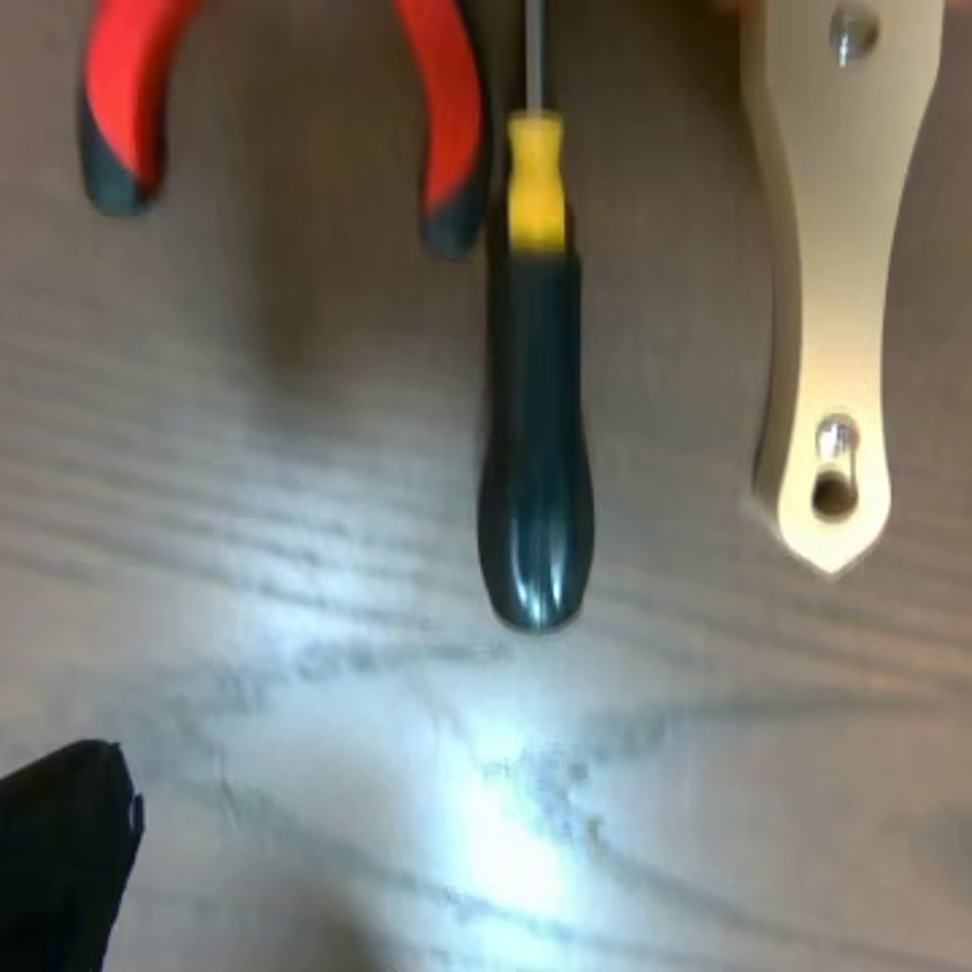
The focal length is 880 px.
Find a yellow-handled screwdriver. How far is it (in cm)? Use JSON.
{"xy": [538, 490], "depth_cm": 16.9}
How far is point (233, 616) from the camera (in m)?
0.19
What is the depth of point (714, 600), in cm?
20.1
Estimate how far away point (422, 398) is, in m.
0.18
